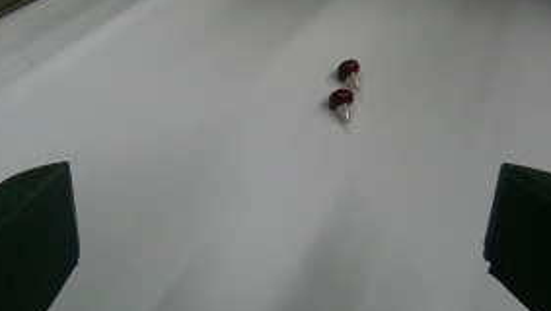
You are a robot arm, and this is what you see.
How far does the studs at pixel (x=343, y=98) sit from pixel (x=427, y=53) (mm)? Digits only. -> 84
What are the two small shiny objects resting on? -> A plain light grey surface
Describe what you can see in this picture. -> Two small objects with dark, shiny rounded tops and pale, silvery pointed ends lie close together on a plain light surface, with dark gripper fingers at the left and right edges.
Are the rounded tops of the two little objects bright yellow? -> No, their rounded tops are dark red.
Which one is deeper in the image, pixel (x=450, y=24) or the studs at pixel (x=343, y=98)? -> pixel (x=450, y=24)
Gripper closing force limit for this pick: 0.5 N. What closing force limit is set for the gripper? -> 0.5 N
